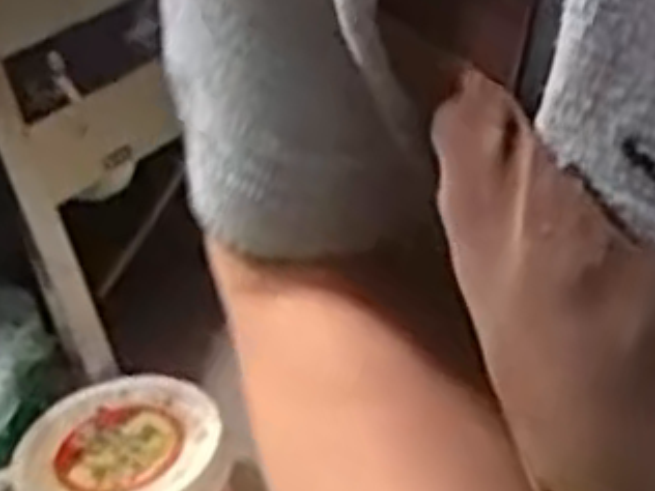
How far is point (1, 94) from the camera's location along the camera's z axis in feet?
4.962

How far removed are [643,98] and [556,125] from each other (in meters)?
0.021

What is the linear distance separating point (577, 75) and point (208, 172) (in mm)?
157

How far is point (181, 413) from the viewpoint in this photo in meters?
1.652

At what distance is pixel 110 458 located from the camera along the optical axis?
160.1 centimetres

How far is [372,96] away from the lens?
1.083 feet

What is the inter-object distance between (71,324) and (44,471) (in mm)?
182

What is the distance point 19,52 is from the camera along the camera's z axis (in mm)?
1533

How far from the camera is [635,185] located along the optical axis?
0.252 metres

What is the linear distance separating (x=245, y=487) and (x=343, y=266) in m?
1.295

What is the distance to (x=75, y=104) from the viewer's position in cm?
162.5

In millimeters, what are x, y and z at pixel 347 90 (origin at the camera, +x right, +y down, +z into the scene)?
(5, -36, 331)

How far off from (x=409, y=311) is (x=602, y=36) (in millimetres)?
166

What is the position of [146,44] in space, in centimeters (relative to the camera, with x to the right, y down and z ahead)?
(-20.6, -23.1, 167.8)

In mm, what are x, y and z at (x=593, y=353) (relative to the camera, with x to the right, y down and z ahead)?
(53, 21, 272)

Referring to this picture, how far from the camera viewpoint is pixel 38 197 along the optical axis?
1587 mm

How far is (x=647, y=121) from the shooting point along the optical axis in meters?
0.243
